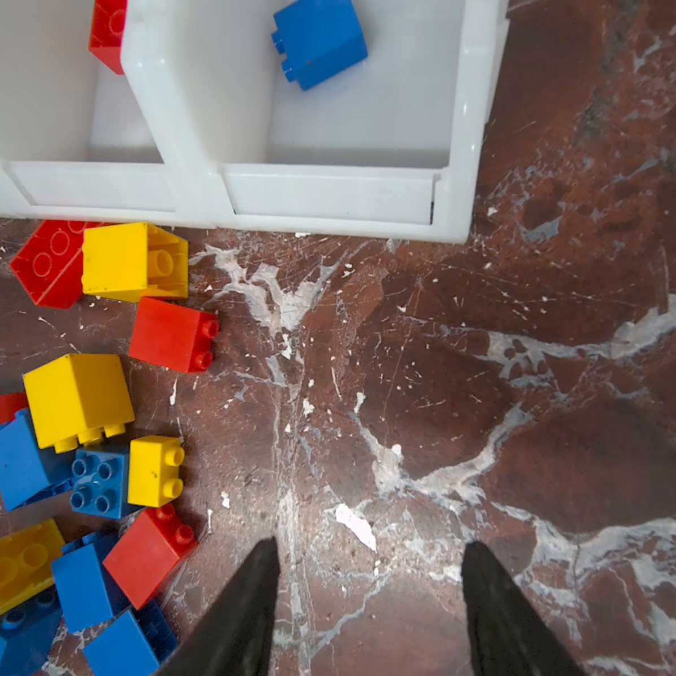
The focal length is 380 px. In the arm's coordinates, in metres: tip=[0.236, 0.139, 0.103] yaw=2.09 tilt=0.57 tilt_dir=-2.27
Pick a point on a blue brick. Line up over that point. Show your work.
Blue brick: pixel (92, 597)
Where the gripper would land: (411, 463)
Gap right in the image ≈ -0.173 m
Gap up in the image ≈ -0.074 m
Image right, in the arm's axes = (cos(yaw), sin(yaw)) = (cos(2.09), sin(2.09)) = (-0.496, 0.868)
Image up, in the arm's axes = (-sin(yaw), cos(yaw)) = (-0.868, -0.496)
Move = gap right × image right + gap up × image up = -0.173 × (-0.496, 0.868) + (-0.074) × (-0.868, -0.496) = (0.150, -0.113) m
Target = tip + move = (0.236, 0.139) + (0.150, -0.113) = (0.386, 0.026) m
Length of the move = √(0.150² + (-0.113)²) = 0.188 m
Lined up to begin with (within 0.02 m)? 0.188 ≥ 0.02, so no
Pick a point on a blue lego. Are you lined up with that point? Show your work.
Blue lego: pixel (317, 36)
Where the gripper would land: (411, 463)
Gap right in the image ≈ -0.045 m
Gap up in the image ≈ 0.197 m
Image right, in the arm's axes = (cos(yaw), sin(yaw)) = (cos(2.09), sin(2.09)) = (-0.496, 0.868)
Image up, in the arm's axes = (-sin(yaw), cos(yaw)) = (-0.868, -0.496)
Move = gap right × image right + gap up × image up = -0.045 × (-0.496, 0.868) + 0.197 × (-0.868, -0.496) = (-0.149, -0.137) m
Target = tip + move = (0.236, 0.139) + (-0.149, -0.137) = (0.087, 0.002) m
Length of the move = √((-0.149)² + (-0.137)²) = 0.202 m
Lined up (within 0.02 m)? 0.202 ≥ 0.02, so no
